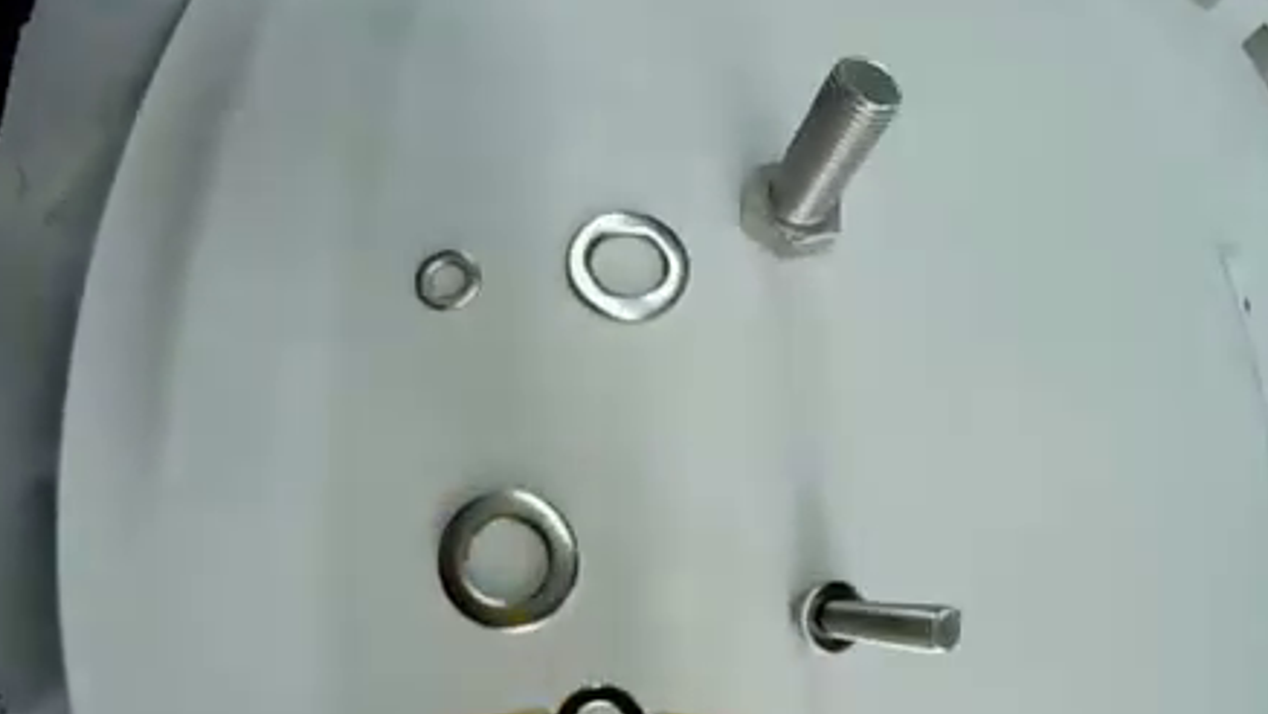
The camera is separated from the silver washer @ (616, 224) by 17.2 cm.
To fit around the silver washer @ (616, 224), the fingers should spread 3.3 cm.
